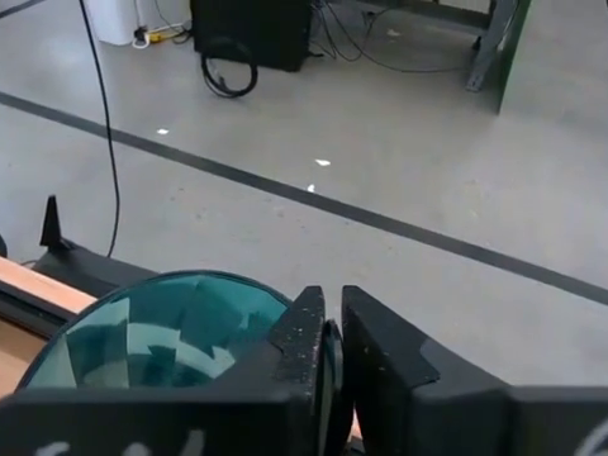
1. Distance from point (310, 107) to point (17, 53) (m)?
1.72 metres
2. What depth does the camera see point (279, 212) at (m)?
That's 1.58 metres.
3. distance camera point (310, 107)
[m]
I'd say 2.09 metres.
